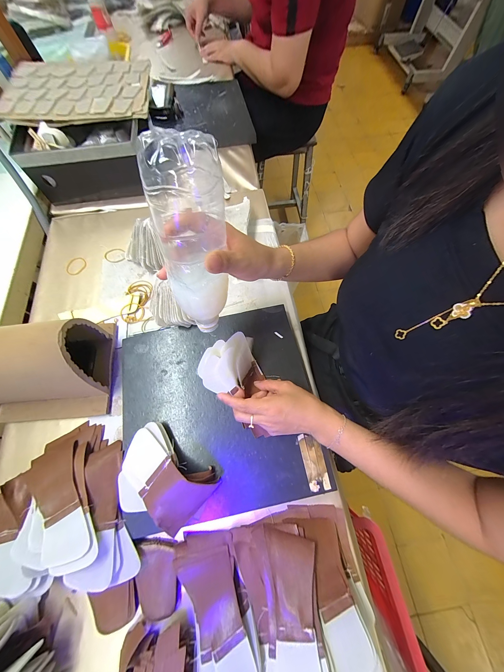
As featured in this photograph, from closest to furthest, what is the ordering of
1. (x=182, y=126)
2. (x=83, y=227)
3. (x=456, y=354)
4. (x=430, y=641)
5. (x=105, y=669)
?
1. (x=456, y=354)
2. (x=105, y=669)
3. (x=83, y=227)
4. (x=182, y=126)
5. (x=430, y=641)

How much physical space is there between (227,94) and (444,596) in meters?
1.91

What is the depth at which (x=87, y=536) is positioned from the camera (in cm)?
27.8

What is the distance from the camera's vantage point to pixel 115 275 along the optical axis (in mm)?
480

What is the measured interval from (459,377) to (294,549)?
0.29m

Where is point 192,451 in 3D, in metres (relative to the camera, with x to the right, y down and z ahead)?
(-0.091, 0.177, 0.343)

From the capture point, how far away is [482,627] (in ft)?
2.62

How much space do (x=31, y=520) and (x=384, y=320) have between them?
19.49 inches

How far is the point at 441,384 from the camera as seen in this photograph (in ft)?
0.59

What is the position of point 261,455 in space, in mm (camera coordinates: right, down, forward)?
(14, 179, 337)

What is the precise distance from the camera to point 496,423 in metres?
0.15

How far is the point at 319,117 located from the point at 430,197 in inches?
42.62

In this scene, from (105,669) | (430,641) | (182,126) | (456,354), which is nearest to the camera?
(456,354)

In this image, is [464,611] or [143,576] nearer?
[143,576]

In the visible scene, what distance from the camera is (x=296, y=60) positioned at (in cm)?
68.4

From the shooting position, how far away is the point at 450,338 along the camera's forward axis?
0.18 meters

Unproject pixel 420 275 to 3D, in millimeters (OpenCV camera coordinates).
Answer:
(147, -52, 195)

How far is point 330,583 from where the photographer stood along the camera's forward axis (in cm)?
27.5

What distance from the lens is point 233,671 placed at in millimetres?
251

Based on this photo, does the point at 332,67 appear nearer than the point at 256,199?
No

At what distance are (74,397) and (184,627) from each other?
35.0 cm

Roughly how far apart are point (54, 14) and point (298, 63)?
93.9 cm

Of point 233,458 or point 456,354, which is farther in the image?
point 233,458
